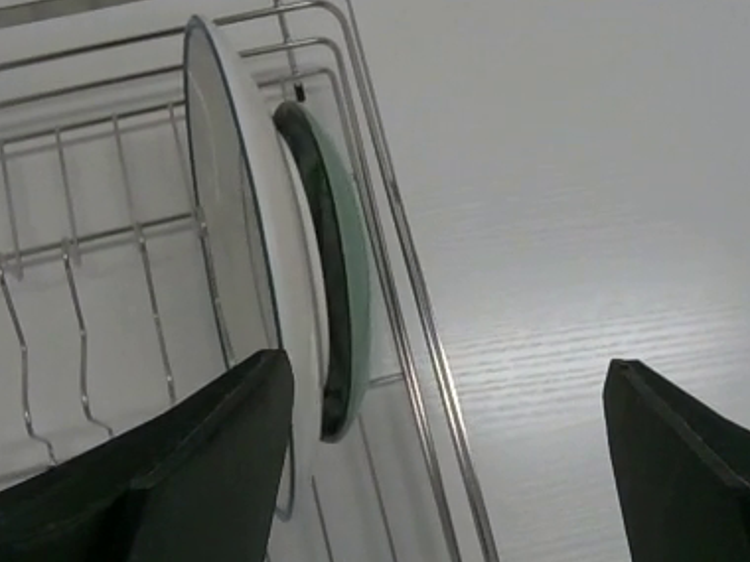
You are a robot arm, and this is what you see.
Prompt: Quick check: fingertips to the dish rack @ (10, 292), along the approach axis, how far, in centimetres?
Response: 17.7 cm

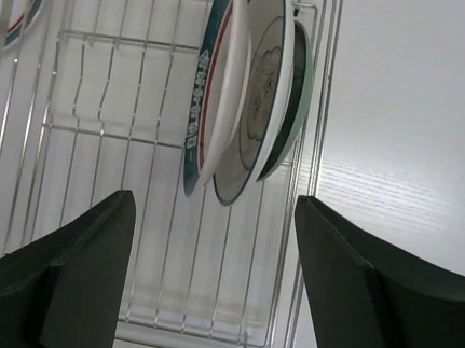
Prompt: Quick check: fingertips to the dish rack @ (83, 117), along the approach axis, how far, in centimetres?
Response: 26.0 cm

